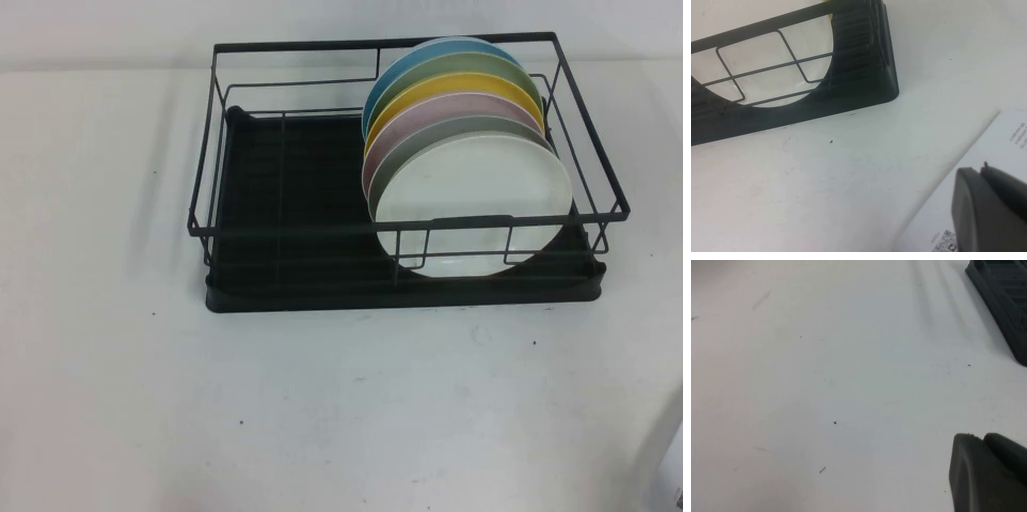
the point at column 930, row 463 distance from lens (millimeters) = 223
depth of the point at column 968, row 404 (millimeters) = 264
camera distance difference the point at column 963, row 441 vs the point at column 991, row 471 (millimeters) = 24
depth reading for the point at column 1001, row 453 (millimeters) = 98
camera range to the point at column 927, row 421 (millimeters) = 250
estimated depth of the point at column 929, row 436 (millimeters) = 240
